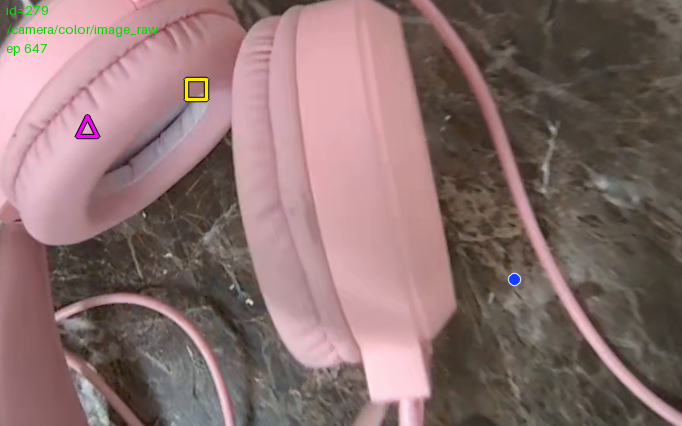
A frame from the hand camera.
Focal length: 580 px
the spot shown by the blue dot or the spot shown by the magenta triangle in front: spot shown by the magenta triangle
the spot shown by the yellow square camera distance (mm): 175
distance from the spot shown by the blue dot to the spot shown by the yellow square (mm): 130
